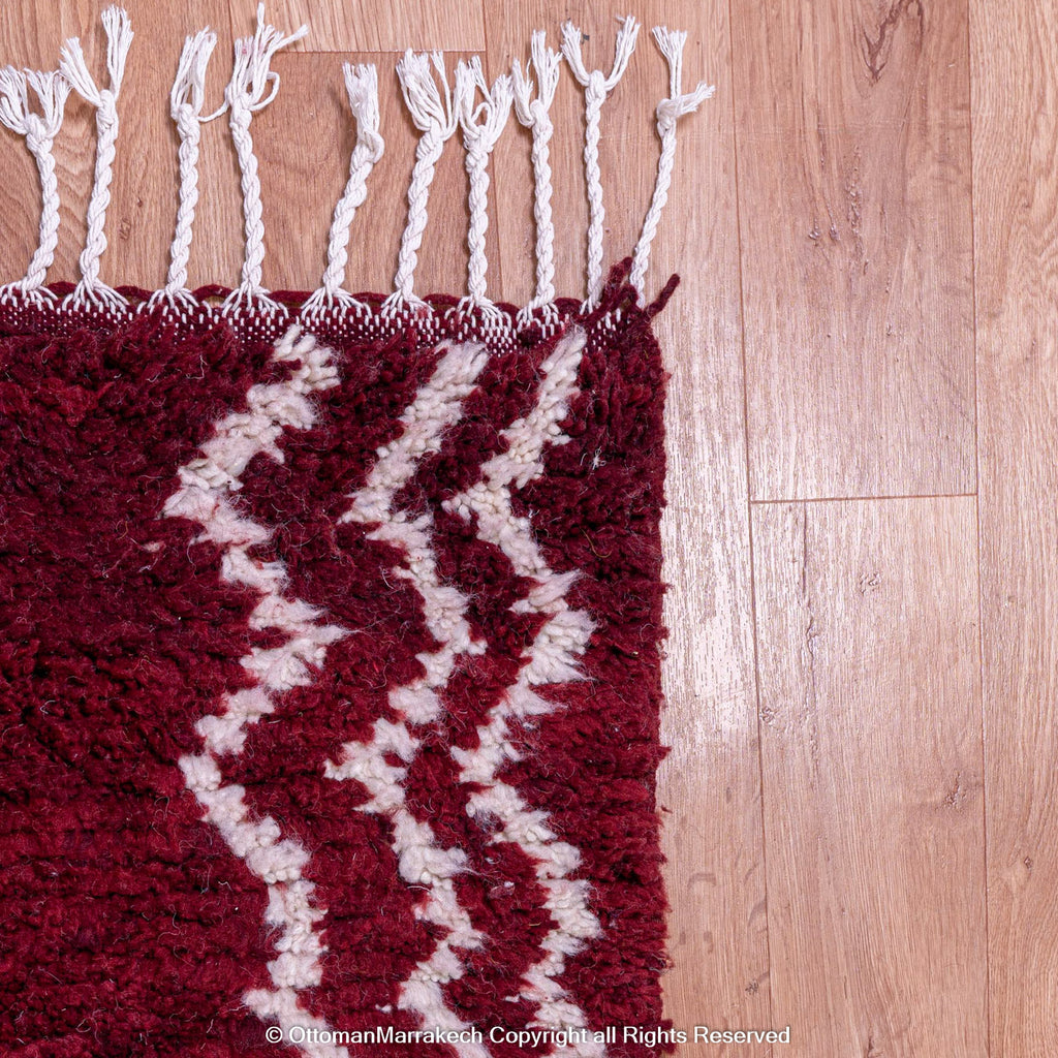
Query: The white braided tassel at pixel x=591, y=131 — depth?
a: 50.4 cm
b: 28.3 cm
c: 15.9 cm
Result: a
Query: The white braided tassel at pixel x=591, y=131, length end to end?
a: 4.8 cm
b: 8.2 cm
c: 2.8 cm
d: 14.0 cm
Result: d
